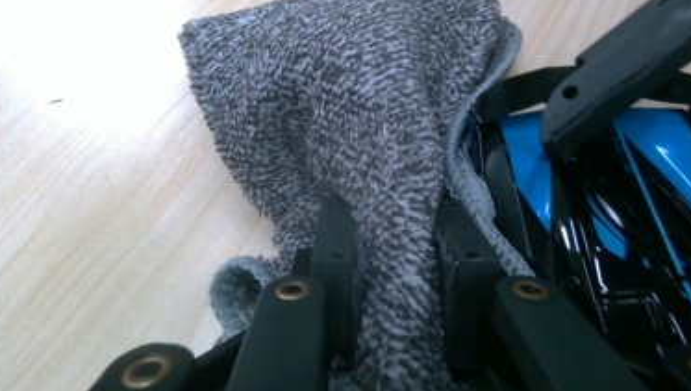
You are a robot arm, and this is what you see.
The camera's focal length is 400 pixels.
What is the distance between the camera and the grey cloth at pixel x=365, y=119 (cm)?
Roughly 8.4 cm from the viewpoint.
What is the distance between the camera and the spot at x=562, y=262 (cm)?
Roughly 8.8 cm from the viewpoint.
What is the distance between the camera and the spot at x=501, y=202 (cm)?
Roughly 9.2 cm from the viewpoint.
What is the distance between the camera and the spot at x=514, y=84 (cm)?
Roughly 11.1 cm from the viewpoint.
